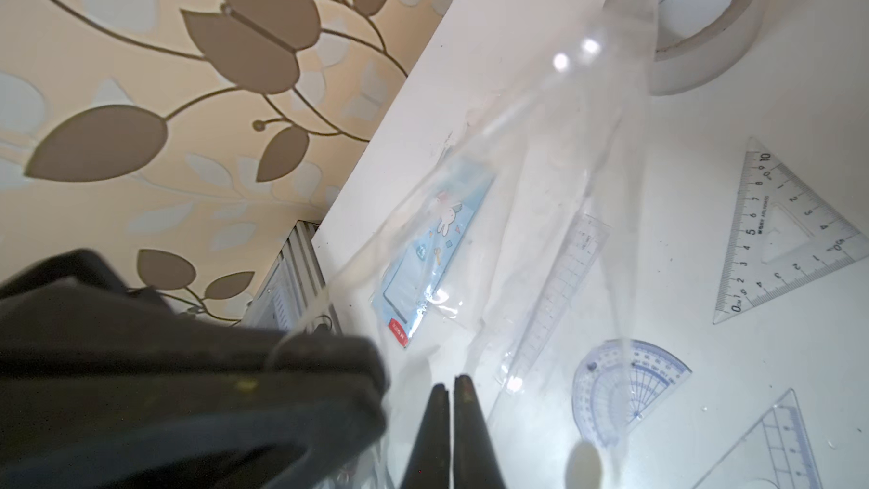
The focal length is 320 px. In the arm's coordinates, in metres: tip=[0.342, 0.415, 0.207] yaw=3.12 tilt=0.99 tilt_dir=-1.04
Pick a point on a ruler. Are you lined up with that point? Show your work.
Ruler: at (791, 238)
Going straight down, the gripper lands at: (446, 401)
Error right in the picture ≈ 0.110 m
Error up in the picture ≈ 0.069 m
Picture right, in the arm's axes = (cos(yaw), sin(yaw)) = (cos(3.12), sin(3.12)) = (-1.000, 0.022)
Picture up, in the arm's axes = (-sin(yaw), cos(yaw)) = (-0.022, -1.000)
Move = error right * picture right + error up * picture up = 0.110 * (-1.000, 0.022) + 0.069 * (-0.022, -1.000) = (-0.112, -0.067) m
Goal = tip + move = (0.342, 0.415) + (-0.112, -0.067) = (0.230, 0.348) m
Length of the move = sqrt((-0.112)^2 + (-0.067)^2) = 0.131 m
Lined up (within 0.02 m)? 0.131 >= 0.02, so no
